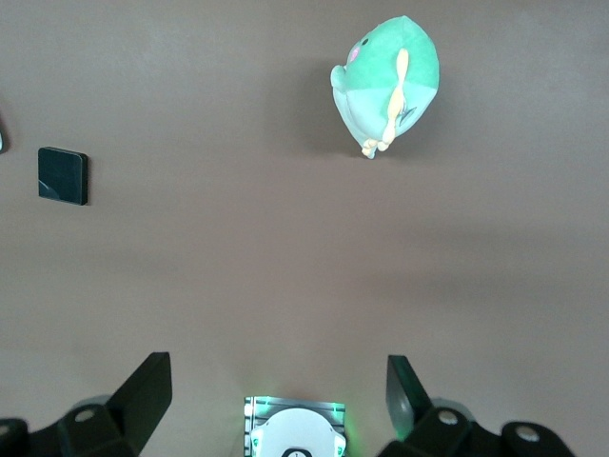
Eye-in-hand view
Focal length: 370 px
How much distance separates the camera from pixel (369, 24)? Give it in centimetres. 52.6 cm
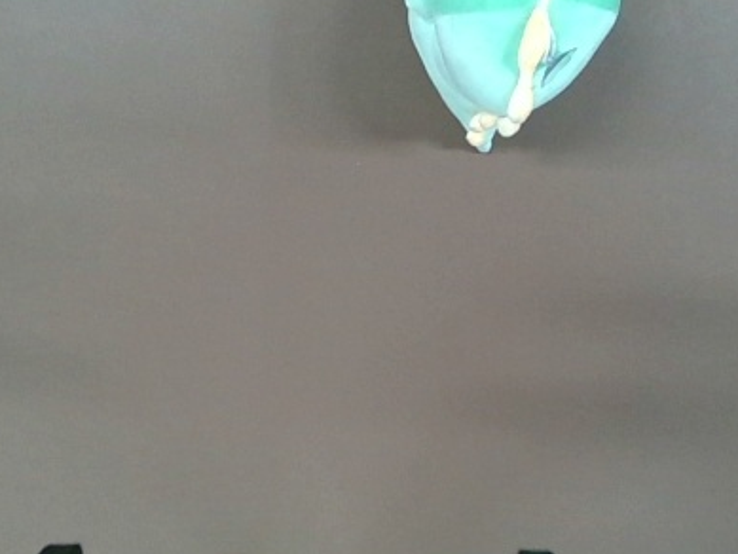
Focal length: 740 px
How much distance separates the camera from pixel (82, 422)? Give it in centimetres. 64.9 cm
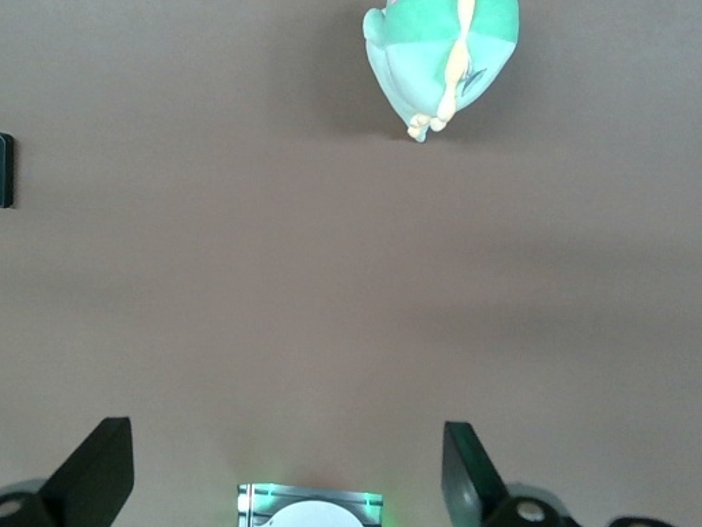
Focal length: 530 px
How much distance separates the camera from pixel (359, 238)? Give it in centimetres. 61.2 cm
